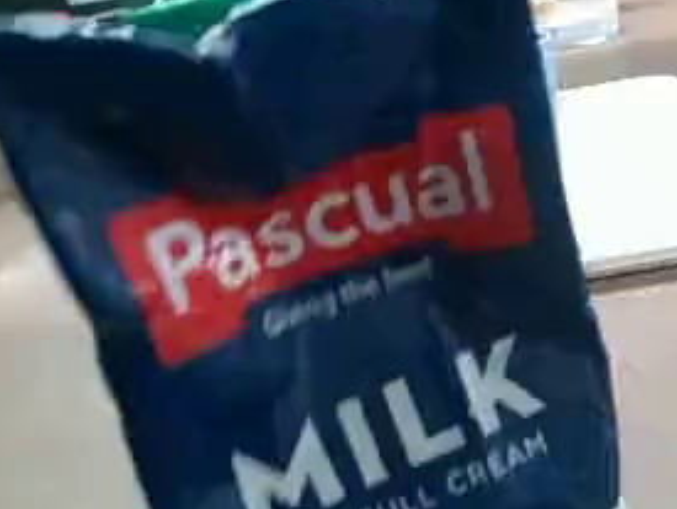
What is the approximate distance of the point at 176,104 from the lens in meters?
0.118

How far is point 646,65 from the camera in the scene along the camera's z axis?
89.1 cm

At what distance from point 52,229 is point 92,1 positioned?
114.9 centimetres

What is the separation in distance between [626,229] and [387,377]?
0.406m

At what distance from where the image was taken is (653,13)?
113.8cm

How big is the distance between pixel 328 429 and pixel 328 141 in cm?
3.9

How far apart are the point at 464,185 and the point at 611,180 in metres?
0.488

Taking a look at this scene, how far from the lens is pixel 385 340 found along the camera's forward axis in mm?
129

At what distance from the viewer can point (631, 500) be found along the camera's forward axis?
0.307 meters

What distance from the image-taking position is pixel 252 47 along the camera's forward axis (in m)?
0.115

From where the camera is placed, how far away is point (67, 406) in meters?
0.496

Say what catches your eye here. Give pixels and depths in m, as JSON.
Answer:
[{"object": "carton", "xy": [377, 406], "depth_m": 0.131}]

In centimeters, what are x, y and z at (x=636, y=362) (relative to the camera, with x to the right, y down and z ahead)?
(12.5, 4.6, 38.8)

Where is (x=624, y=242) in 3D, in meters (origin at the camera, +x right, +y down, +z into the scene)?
(0.150, -0.007, 0.486)

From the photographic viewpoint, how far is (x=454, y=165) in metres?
0.123
